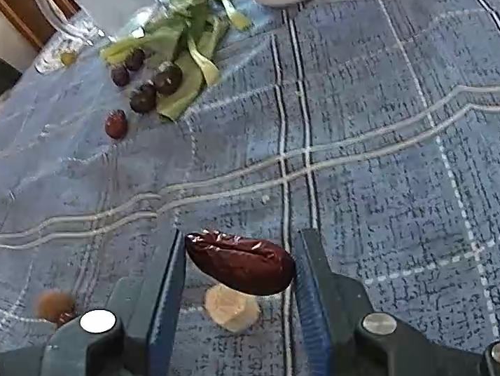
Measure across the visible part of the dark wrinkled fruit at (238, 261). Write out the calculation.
Actual span ≈ 1.5 cm
Edges: (234, 289), (243, 237)
Span in pixels = √((243 - 234)² + (289 - 237)²) = 53 px
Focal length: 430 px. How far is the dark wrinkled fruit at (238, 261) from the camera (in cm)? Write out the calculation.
Distance = focal length × actual span / span in pixels = 430 × 1.5 / 53 = 12.2 cm
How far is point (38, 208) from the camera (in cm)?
36.1
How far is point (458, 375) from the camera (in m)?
0.06
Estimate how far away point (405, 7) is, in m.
0.28
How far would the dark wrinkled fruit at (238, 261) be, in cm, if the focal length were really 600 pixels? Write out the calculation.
Distance = focal length × actual span / span in pixels = 600 × 1.5 / 53 = 17.0 cm
